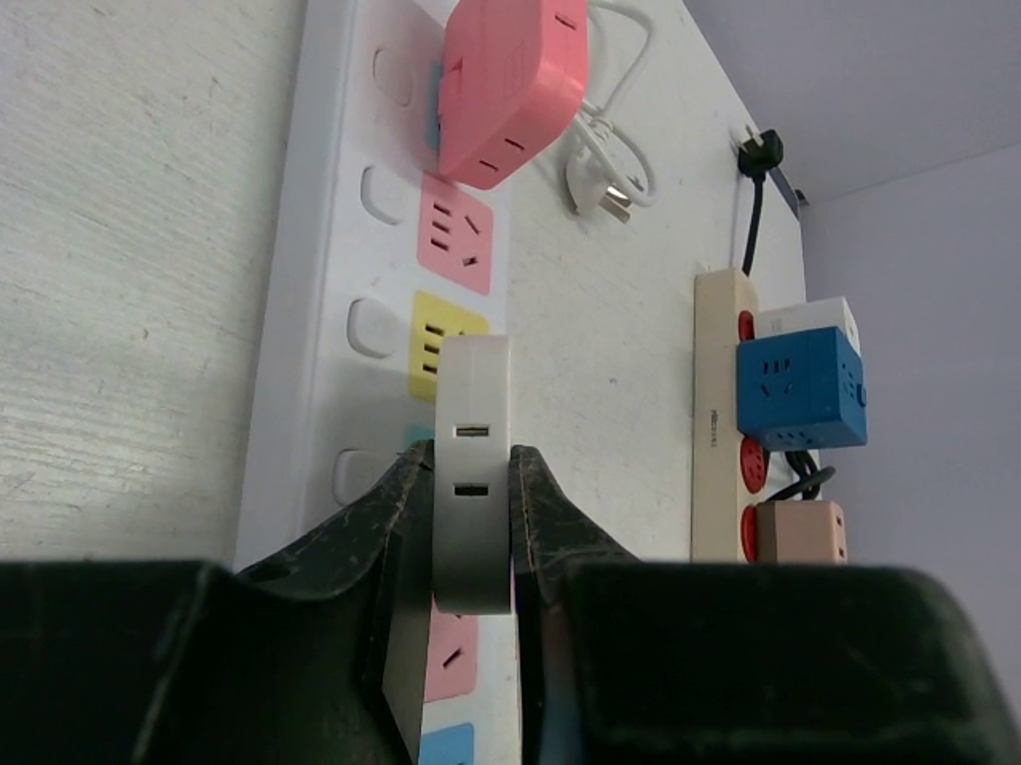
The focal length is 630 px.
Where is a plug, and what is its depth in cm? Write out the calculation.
Location: (760, 155)
Opposite edges: (739, 154), (782, 154)
Apparent size = 782 − 739 = 43 px
Actual size ≈ 3.6 cm
Depth = focal length × actual size / apparent size = 630 × 3.6 / 43 = 52.7 cm
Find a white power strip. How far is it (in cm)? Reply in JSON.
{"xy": [348, 282], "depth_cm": 16.7}
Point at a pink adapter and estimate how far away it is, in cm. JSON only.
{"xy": [516, 54], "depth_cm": 17.0}
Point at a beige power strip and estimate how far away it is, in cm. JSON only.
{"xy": [725, 294], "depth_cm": 42.5}
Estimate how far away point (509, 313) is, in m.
0.274
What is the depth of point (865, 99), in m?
0.617
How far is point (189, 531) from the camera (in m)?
0.159
